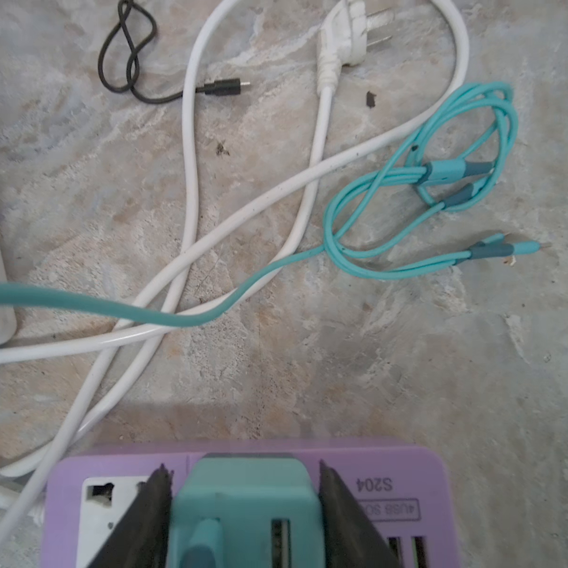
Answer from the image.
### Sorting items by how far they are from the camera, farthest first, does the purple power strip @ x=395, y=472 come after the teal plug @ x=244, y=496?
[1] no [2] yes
[1]

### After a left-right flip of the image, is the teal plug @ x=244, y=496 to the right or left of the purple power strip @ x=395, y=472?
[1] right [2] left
[1]

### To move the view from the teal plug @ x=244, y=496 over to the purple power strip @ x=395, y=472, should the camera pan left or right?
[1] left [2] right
[2]

